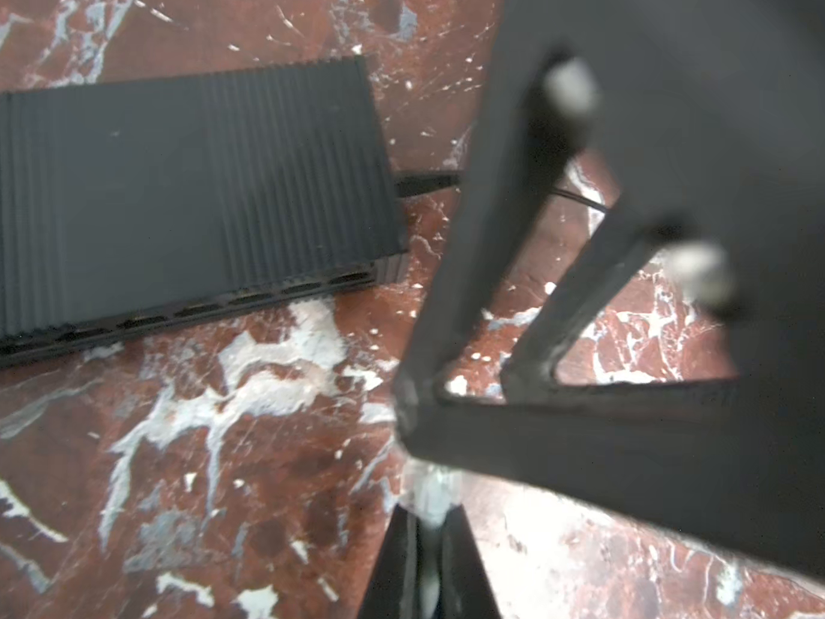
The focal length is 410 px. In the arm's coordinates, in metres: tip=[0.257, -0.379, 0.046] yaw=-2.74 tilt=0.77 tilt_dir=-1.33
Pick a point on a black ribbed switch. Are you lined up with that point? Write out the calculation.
Black ribbed switch: at (117, 204)
Spot straight below the gripper: (407, 502)
Gap right in the image ≈ -0.083 m
Gap up in the image ≈ 0.075 m
Image right, in the arm's axes = (cos(yaw), sin(yaw)) = (cos(-2.74), sin(-2.74)) = (-0.920, -0.391)
Image up, in the arm's axes = (-sin(yaw), cos(yaw)) = (0.391, -0.920)
Move = gap right * image right + gap up * image up = -0.083 * (-0.920, -0.391) + 0.075 * (0.391, -0.920) = (0.106, -0.037) m
New position = tip + move = (0.257, -0.379) + (0.106, -0.037) = (0.363, -0.416) m
Distance to move = sqrt(0.106^2 + (-0.037)^2) = 0.112 m
Lined up (within 0.02 m)? 0.112 >= 0.02, so no
